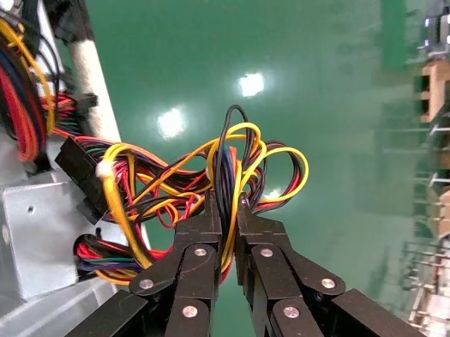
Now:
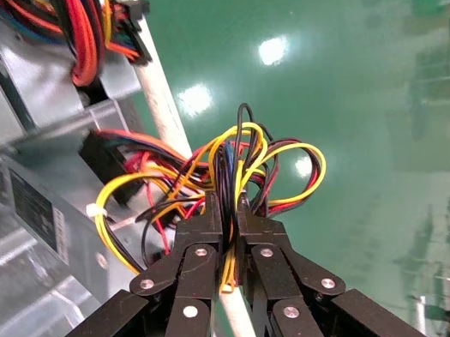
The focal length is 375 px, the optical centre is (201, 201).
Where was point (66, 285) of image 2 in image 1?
[1, 325]
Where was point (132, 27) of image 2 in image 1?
[79, 116]
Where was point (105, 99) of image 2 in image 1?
[48, 170]
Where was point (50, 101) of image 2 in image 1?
out of view
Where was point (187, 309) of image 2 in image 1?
on the gripper
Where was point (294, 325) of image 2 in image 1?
on the gripper
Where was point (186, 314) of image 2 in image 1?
on the gripper
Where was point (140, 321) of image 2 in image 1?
on the gripper
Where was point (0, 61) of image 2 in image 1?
out of view
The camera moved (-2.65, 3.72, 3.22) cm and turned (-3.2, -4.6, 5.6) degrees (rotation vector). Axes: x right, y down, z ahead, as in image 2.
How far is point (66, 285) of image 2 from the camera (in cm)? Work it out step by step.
Same point in image 1: (1, 325)
Lens distortion: small
Without the rotation = (1, 325) rotated by (3.2, 4.6, -5.6) degrees = (52, 314)
Parallax in y = 314 - 285 = 29 px
Pixels from centre = 314 - 201 = 113 px
Depth = (focal length · move down - pixels from centre · move ahead) / parallax = (375 · 3.72 - 113 · 3.22) / 29 = (1395 - 363.86) / 29 = 1031.14 / 29 = 35.6 cm
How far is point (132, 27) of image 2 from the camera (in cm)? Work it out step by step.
Same point in image 1: (79, 116)
Lens distortion: small
Without the rotation = (79, 116) rotated by (3.2, 4.6, -5.6) degrees = (102, 107)
Parallax in y = 107 - 27 = 80 px
Pixels from centre = 107 - 201 = -94 px
Depth = (focal length · move down - pixels from centre · move ahead) / parallax = (375 · 3.72 - (-94) · 3.22) / 80 = (1395 - (-302.68)) / 80 = 1697.68 / 80 = 21.2 cm
